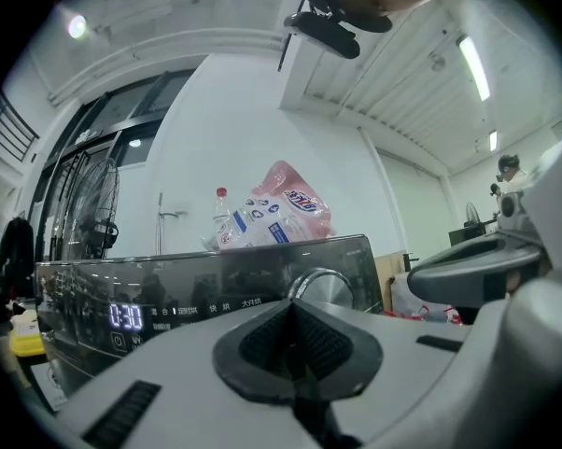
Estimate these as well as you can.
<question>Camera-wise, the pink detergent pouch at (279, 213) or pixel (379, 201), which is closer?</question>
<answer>The pink detergent pouch at (279, 213)</answer>
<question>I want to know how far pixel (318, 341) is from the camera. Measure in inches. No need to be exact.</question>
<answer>About 3 in</answer>
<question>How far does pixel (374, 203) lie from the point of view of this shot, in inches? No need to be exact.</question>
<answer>About 48 in</answer>
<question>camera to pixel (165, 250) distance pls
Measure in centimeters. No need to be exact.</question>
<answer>About 71 cm</answer>
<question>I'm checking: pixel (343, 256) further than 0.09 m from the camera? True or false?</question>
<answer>True</answer>
